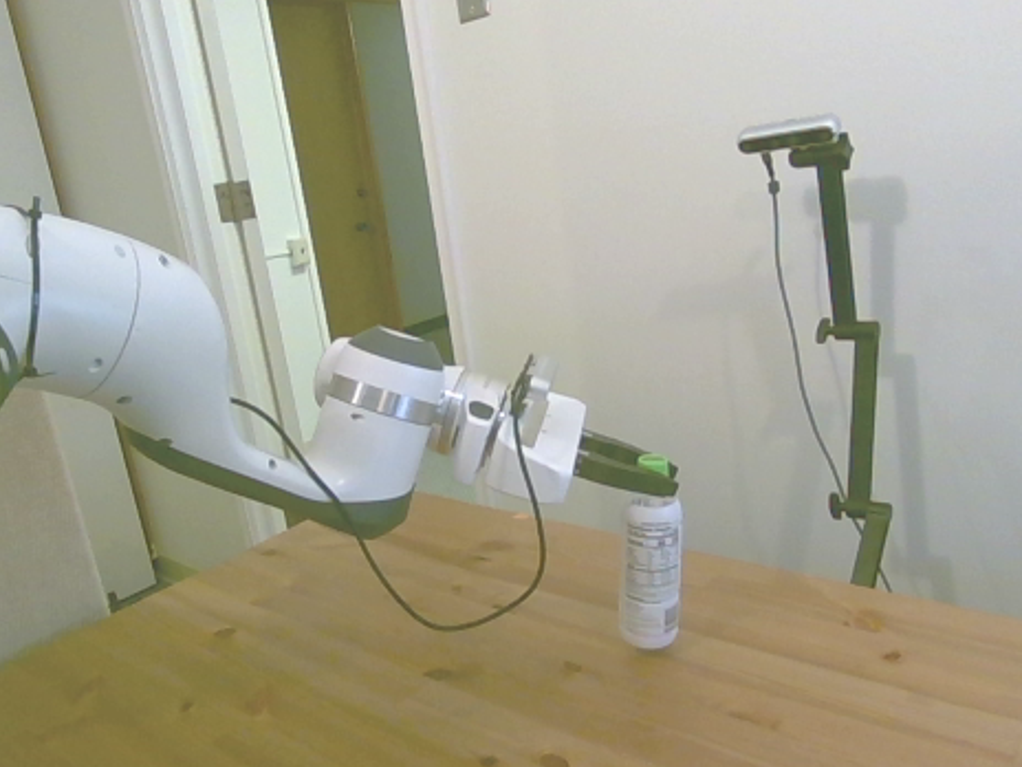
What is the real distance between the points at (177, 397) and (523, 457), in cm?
29.0
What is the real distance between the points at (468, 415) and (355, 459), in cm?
11.3
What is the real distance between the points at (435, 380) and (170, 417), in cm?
22.7
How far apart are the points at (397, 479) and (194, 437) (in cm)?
18.3
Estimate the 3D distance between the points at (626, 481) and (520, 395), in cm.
14.6
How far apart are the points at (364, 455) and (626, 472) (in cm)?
24.7
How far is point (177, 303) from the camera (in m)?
0.557
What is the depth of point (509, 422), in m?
0.789
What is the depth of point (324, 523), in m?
0.713
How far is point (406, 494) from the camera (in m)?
0.745
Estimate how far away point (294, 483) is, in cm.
67.6
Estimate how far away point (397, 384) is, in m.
0.717
